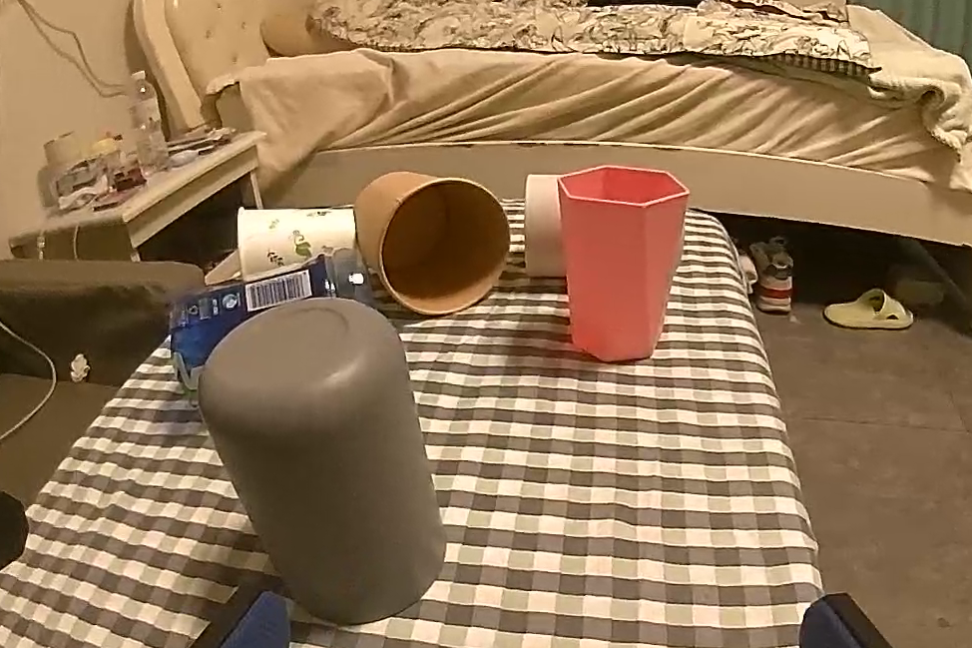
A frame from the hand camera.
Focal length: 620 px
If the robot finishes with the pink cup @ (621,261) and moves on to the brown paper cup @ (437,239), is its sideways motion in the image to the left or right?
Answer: left
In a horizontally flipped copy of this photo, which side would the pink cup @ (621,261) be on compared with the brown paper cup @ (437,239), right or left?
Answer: left
